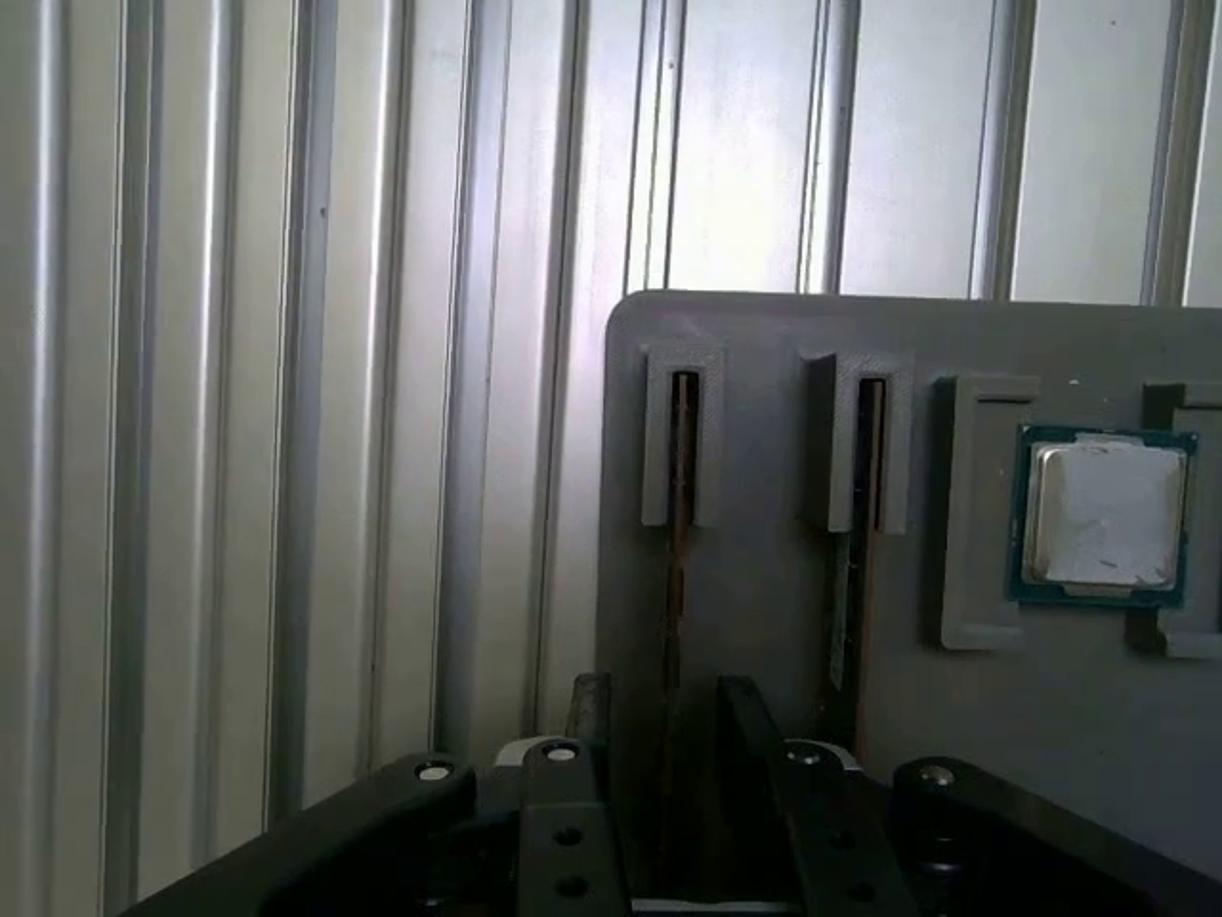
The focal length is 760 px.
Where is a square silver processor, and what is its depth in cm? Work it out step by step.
Position in the image: (1104, 495)
Edge pixels: (1028, 508), (1180, 521)
Size in pixels = sqrt((1180 - 1028)**2 + (521 - 508)**2) = 153 px
Real size ~ 3.2 cm
Depth = focal length * real size / size in pixels = 760 * 3.2 / 153 = 15.9 cm
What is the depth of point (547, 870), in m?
0.082
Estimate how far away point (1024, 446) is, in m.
0.155
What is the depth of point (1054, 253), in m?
0.169
